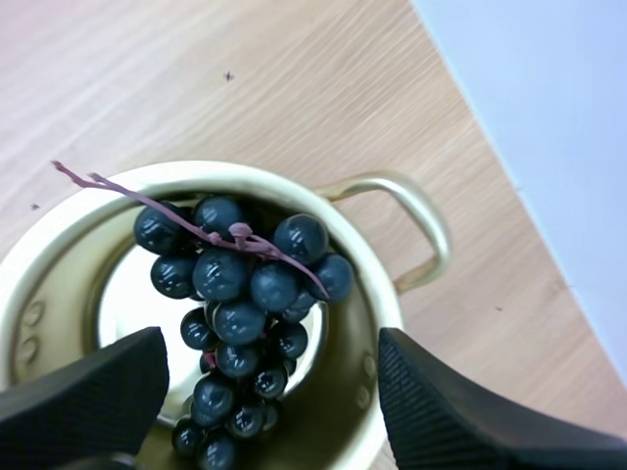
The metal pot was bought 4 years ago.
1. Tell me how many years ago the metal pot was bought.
The metal pot was bought 4 years ago.
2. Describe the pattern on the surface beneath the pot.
light wood grain
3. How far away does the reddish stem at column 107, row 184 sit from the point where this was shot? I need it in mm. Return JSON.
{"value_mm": 131}
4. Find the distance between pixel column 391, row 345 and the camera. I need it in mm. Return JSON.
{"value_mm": 103}
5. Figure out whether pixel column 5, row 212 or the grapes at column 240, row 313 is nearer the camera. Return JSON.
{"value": "grapes at column 240, row 313"}
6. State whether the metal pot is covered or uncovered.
The pot is uncovered.
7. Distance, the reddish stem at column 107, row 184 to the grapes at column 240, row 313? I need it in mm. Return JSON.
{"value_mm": 66}
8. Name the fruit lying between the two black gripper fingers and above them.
dark grapes
